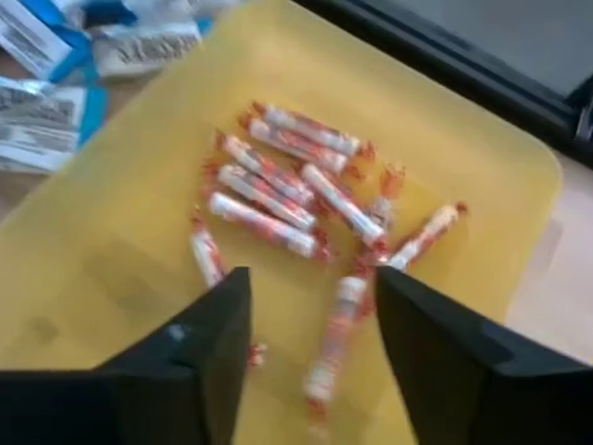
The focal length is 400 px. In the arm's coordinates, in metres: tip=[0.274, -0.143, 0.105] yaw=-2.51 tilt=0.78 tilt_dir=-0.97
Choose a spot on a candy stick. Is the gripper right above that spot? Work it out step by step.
Candy stick: at (256, 162)
Spot straight below the gripper: (299, 343)
Gap right in the picture ≈ -0.025 m
Gap up in the picture ≈ 0.103 m
Picture right, in the arm's axes = (cos(yaw), sin(yaw)) = (cos(-2.51), sin(-2.51)) = (-0.807, -0.590)
Picture up, in the arm's axes = (-sin(yaw), cos(yaw)) = (0.590, -0.807)
Move = gap right · picture right + gap up · picture up = -0.025 · (-0.807, -0.590) + 0.103 · (0.590, -0.807) = (0.081, -0.068) m
Target = tip + move = (0.274, -0.143) + (0.081, -0.068) = (0.355, -0.211) m
Distance to move = √(0.081² + (-0.068)²) = 0.106 m
Lined up (within 0.02 m)? 0.106 ≥ 0.02, so no
